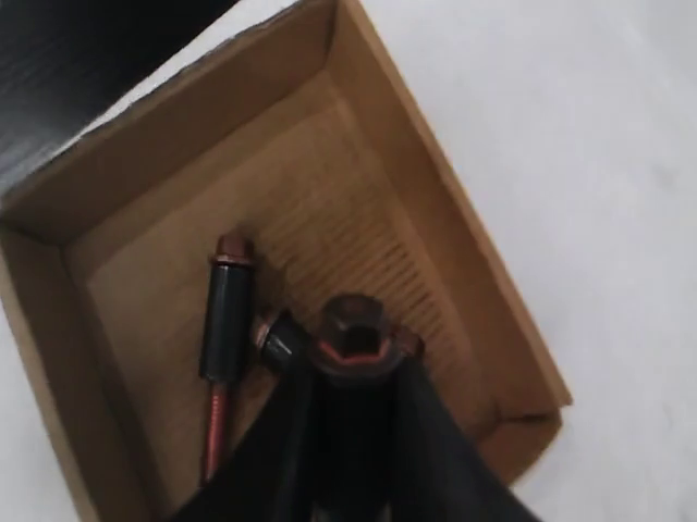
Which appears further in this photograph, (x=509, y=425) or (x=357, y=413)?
(x=509, y=425)

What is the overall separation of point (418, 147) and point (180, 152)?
9.6cm

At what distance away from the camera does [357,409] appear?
0.098 m

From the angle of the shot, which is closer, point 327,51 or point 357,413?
point 357,413

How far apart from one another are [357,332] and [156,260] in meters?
0.147

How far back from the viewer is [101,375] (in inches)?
8.23

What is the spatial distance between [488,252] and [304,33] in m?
0.109

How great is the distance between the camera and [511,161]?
23.4cm

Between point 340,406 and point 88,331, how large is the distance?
0.152 m

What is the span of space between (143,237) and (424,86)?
13.6 cm

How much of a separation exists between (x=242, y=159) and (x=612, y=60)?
17.4cm

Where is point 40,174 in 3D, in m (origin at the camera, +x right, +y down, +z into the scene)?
(-0.102, -0.021, 0.180)

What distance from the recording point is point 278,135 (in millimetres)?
234

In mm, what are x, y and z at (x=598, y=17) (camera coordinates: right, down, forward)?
(116, -103, 253)

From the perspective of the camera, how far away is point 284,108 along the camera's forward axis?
0.235 m

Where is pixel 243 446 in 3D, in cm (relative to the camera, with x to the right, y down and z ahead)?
(-1.7, 3.3, 8.7)

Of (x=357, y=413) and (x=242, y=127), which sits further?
(x=242, y=127)

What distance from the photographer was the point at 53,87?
225 mm

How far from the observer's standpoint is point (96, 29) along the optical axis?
235 millimetres

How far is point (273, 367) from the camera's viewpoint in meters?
0.209

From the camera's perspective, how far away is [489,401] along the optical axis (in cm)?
22.7
